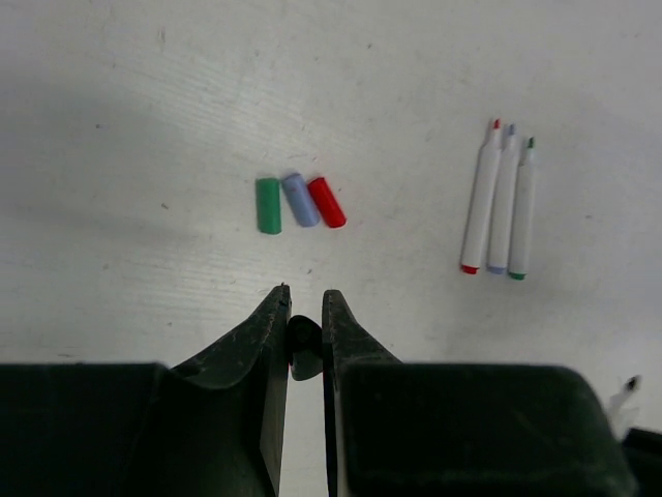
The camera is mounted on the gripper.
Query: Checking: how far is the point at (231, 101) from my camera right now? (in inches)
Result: 8.3in
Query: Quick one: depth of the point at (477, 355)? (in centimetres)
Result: 34.8cm
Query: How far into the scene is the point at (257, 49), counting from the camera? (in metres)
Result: 0.209m
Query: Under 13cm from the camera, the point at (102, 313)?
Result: No
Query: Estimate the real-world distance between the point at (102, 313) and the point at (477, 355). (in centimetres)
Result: 28.9cm
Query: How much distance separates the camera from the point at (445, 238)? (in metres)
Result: 0.297m
